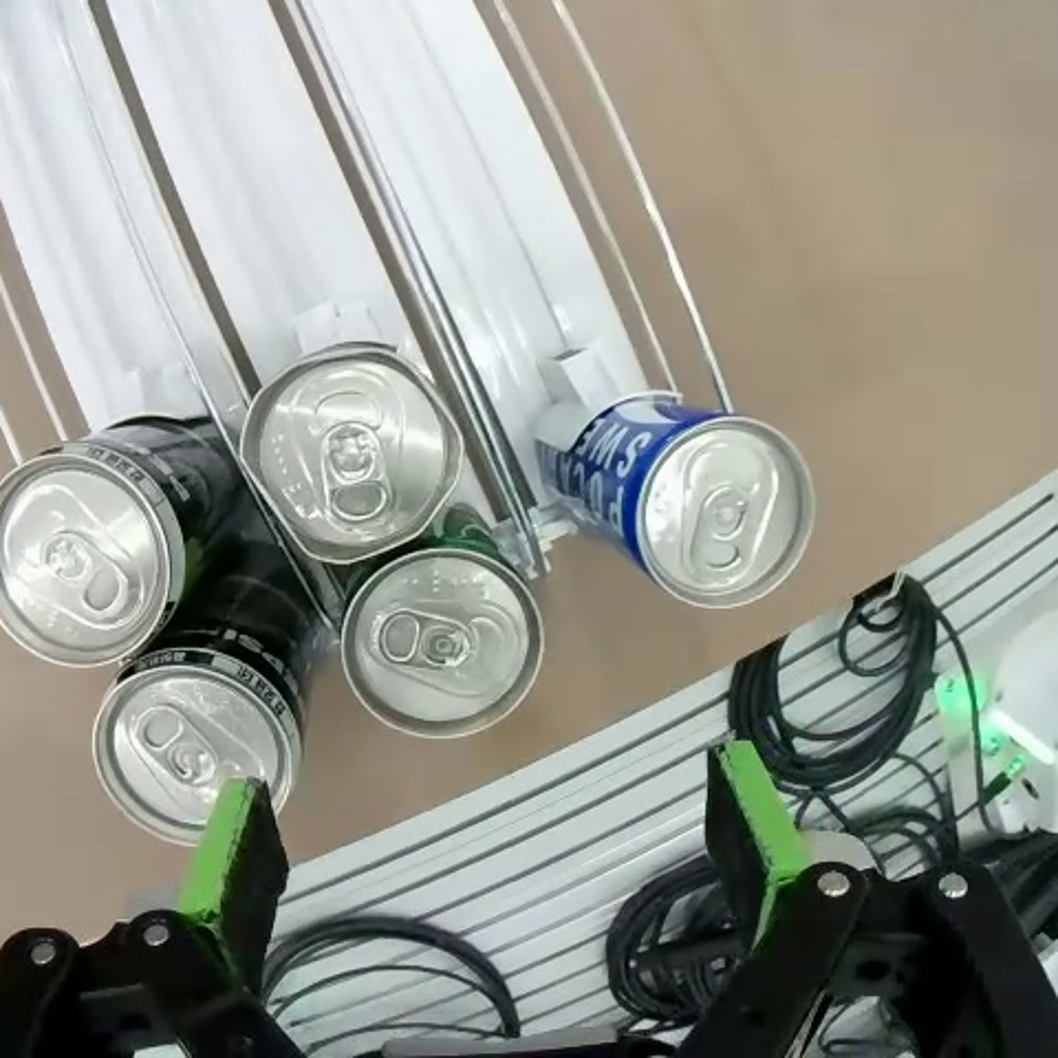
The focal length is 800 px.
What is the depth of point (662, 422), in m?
0.21
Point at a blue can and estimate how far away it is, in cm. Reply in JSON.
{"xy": [702, 501], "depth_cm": 20.2}
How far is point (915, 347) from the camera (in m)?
0.36
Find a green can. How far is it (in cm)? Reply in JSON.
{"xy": [444, 642], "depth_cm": 19.8}
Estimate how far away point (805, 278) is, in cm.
33.9
